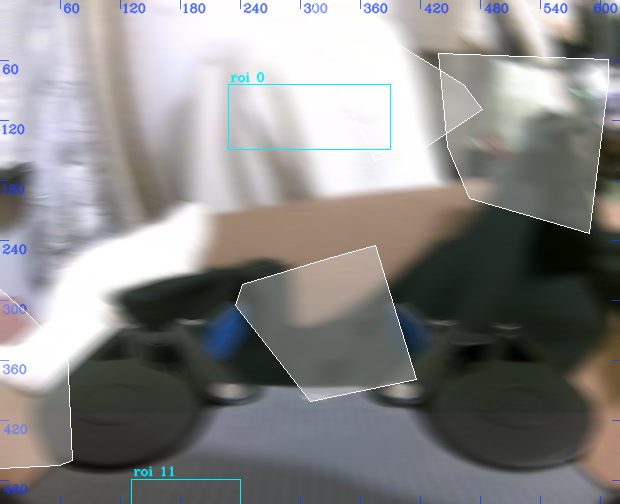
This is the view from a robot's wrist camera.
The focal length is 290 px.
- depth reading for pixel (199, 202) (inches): 35
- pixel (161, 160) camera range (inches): 45
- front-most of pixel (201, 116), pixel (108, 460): pixel (108, 460)
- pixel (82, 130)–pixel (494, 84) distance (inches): 60
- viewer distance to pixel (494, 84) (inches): 30
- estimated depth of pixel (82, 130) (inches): 29
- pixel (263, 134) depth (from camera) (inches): 30
